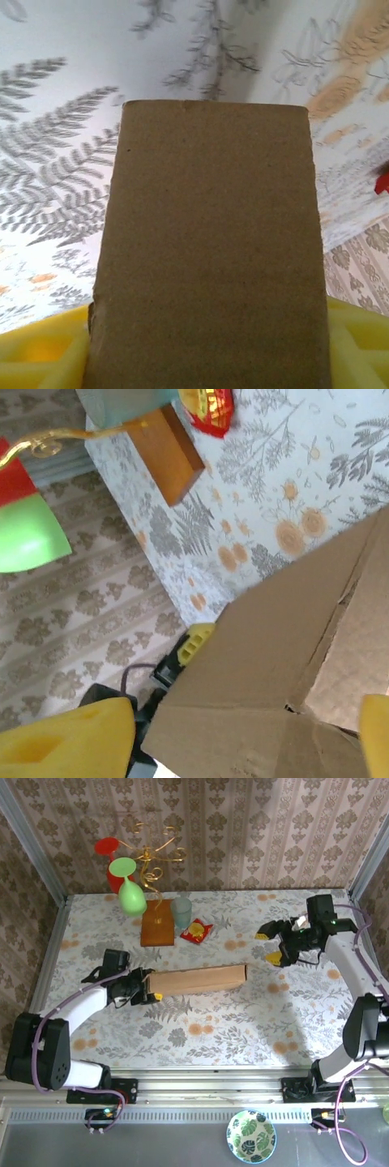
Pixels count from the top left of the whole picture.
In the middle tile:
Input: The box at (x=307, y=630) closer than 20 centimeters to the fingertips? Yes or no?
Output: Yes
